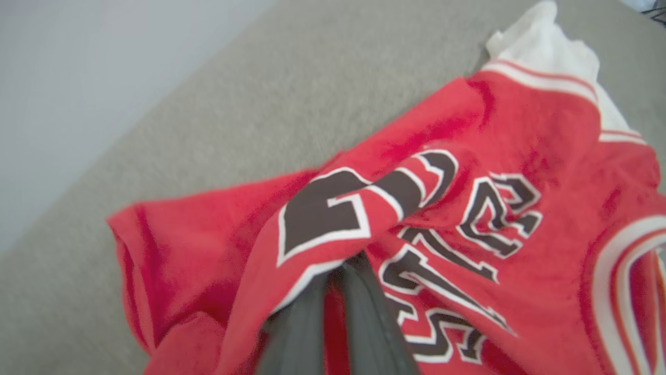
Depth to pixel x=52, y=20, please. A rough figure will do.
16 centimeters

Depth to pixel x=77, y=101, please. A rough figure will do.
21 centimeters

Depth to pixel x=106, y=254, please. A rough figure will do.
17 centimeters

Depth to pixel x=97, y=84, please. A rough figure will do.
21 centimeters

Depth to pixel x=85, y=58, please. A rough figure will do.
19 centimeters

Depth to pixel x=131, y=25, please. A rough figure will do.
21 centimeters

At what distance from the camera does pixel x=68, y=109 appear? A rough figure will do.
20 centimeters

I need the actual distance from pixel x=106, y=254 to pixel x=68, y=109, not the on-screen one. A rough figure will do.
13 centimeters

